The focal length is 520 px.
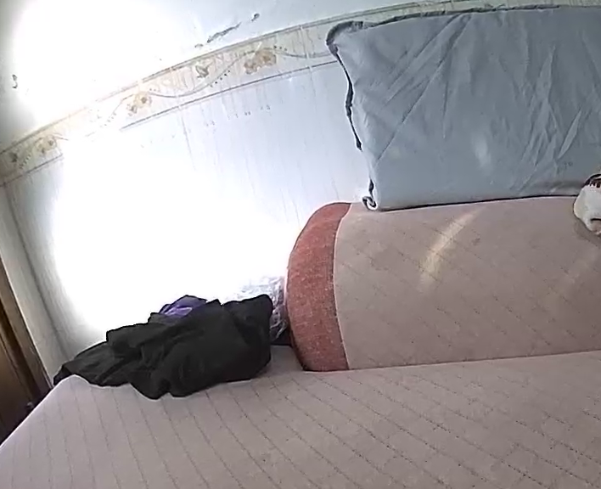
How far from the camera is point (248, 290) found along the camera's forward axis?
1.074 metres

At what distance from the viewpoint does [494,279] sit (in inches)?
29.79

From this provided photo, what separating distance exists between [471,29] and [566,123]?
23.6 centimetres

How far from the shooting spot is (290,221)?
1.133 metres

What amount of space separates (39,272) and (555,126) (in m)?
1.309

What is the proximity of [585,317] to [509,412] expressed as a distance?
0.239 meters

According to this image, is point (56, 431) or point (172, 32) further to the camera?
point (172, 32)

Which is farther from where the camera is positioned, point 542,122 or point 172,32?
point 172,32

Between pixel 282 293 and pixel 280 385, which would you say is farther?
pixel 282 293

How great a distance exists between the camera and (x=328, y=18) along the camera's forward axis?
100.4 centimetres

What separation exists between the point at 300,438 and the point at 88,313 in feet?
3.056

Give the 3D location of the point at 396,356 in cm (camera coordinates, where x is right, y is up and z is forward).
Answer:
(15.3, -17.6, 80.2)

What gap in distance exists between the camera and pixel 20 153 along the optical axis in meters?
1.267

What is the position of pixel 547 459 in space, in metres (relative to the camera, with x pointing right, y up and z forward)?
(0.268, -0.220, 0.480)

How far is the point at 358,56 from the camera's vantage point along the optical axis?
92.1cm

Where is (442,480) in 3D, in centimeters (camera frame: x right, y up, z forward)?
(14.9, -24.4, 49.0)

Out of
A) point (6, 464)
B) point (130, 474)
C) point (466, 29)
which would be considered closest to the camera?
point (130, 474)

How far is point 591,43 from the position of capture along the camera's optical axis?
796mm

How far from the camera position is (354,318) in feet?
2.687

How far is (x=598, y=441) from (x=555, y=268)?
1.020 ft

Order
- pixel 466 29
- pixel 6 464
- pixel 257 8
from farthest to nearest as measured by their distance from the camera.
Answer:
pixel 257 8, pixel 466 29, pixel 6 464

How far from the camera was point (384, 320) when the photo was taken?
0.804m

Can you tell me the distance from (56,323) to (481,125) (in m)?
1.217
